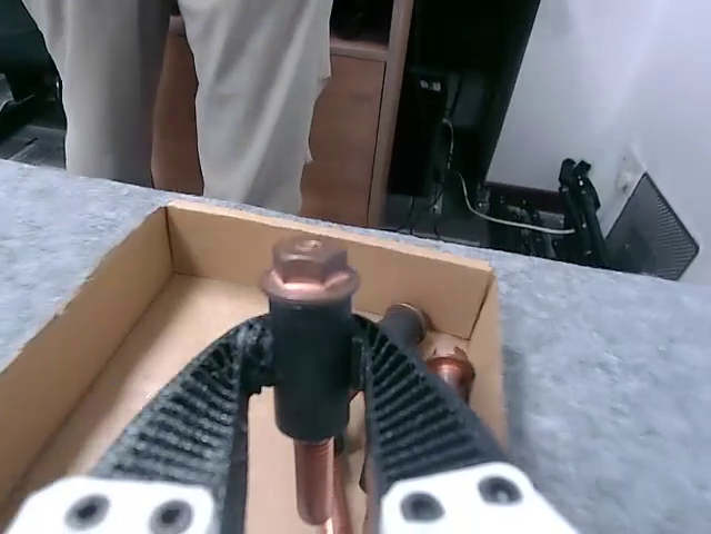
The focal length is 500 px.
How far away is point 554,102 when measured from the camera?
103.5cm

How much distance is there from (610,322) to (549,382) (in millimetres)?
56

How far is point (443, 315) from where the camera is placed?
23.0 cm

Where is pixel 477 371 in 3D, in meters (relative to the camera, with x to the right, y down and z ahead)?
(0.052, 0.046, 0.205)

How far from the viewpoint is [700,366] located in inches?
9.22

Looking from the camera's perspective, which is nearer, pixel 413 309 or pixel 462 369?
pixel 462 369

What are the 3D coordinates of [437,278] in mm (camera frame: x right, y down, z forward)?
(39, 9, 222)

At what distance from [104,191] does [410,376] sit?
282 mm

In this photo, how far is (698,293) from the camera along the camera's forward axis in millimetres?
273

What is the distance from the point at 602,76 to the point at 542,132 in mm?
149

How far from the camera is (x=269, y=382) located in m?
0.114

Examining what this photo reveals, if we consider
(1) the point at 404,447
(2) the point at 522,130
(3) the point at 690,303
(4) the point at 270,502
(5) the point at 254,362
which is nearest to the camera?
(1) the point at 404,447

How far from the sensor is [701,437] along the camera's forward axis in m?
0.205

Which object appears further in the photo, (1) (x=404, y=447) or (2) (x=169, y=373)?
(2) (x=169, y=373)

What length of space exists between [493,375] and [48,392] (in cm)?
15.6

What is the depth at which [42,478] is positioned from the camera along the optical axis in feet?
0.572

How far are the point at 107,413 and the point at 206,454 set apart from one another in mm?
139

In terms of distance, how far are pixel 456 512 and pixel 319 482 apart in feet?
0.225

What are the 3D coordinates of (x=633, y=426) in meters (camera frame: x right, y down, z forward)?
(0.118, 0.069, 0.209)

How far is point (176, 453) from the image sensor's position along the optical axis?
8.4 centimetres

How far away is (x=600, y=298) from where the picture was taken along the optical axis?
268 millimetres

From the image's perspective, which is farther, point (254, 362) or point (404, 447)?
point (254, 362)

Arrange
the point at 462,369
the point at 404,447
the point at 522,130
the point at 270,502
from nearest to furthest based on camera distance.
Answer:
the point at 404,447
the point at 270,502
the point at 462,369
the point at 522,130
